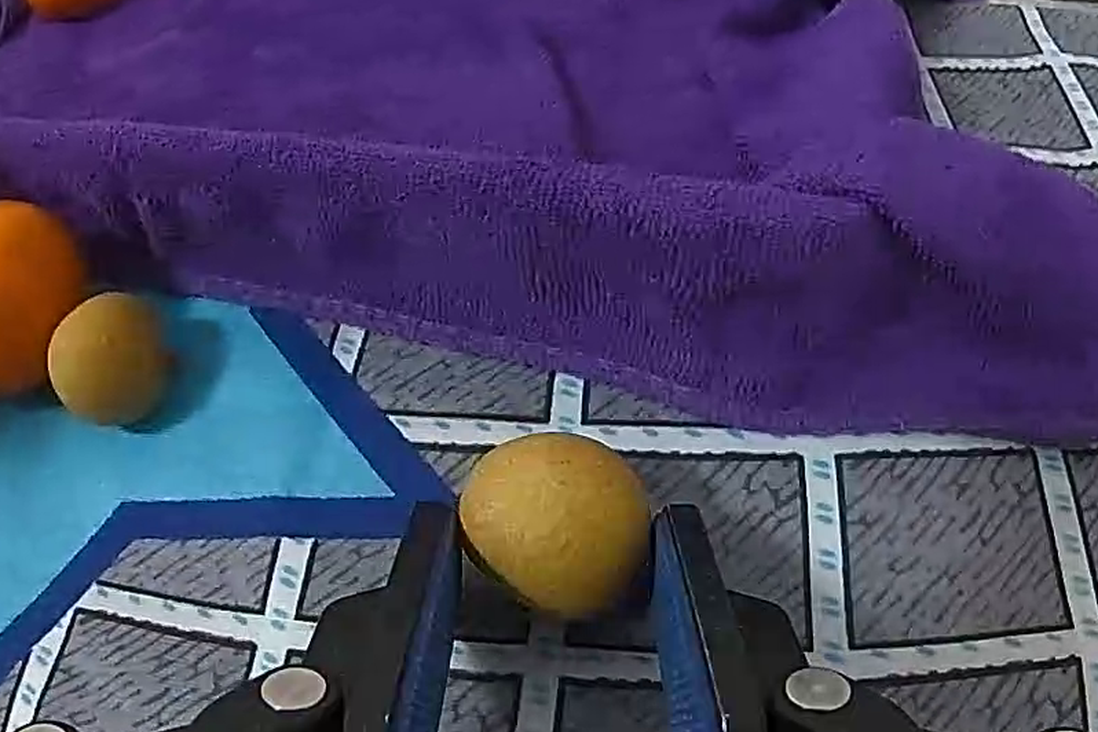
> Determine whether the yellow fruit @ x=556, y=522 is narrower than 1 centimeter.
no
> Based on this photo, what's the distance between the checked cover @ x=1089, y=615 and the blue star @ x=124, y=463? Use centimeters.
approximately 16.9 centimeters
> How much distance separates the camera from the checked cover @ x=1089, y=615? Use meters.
approximately 0.108 meters
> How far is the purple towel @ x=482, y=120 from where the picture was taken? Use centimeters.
approximately 18.6 centimeters
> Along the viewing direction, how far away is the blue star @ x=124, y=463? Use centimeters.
approximately 14.4 centimeters
